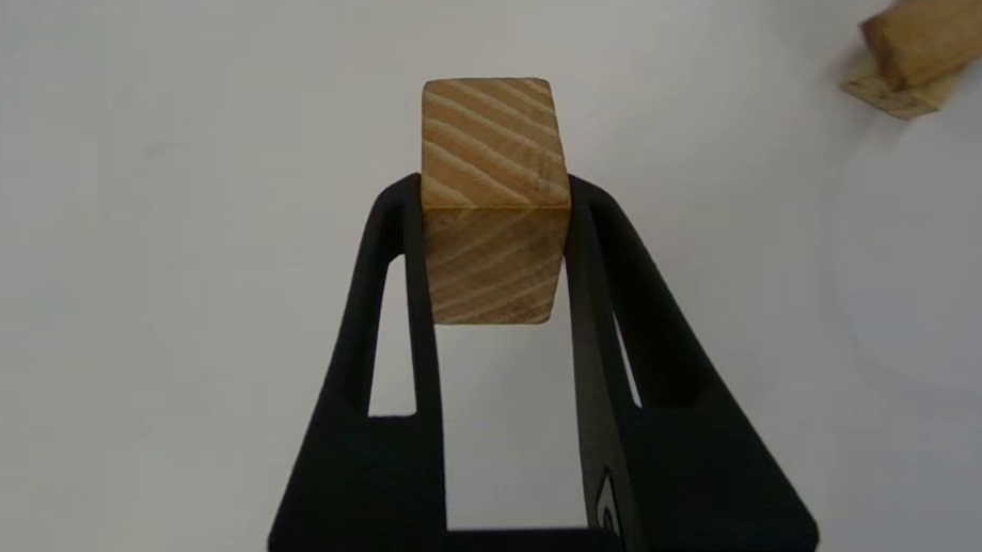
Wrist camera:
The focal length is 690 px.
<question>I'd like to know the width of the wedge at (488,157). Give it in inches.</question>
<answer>About 1.0 inches.</answer>
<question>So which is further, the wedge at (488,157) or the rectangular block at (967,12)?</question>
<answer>The rectangular block.</answer>
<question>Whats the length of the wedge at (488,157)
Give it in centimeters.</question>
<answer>About 4.8 centimeters.</answer>
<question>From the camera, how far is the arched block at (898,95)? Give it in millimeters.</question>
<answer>About 268 millimeters.</answer>
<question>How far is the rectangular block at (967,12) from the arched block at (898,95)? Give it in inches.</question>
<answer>About 1.4 inches.</answer>
